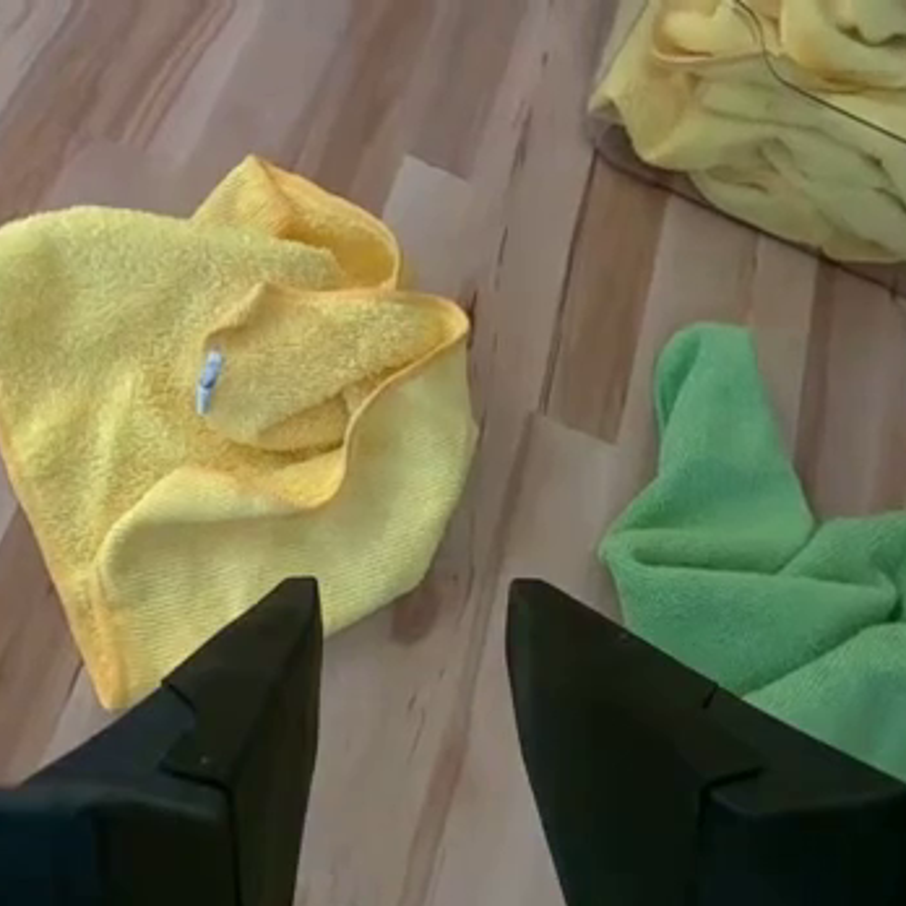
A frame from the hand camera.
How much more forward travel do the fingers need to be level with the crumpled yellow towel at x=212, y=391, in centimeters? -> around 20.3 centimeters
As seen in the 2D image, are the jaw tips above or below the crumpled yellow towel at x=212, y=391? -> below
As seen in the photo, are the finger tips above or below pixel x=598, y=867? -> above
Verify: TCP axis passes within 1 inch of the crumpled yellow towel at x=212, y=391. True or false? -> false
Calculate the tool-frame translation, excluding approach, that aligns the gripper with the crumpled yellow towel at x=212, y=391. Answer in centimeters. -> left: 6.0 centimeters, down: 2.1 centimeters
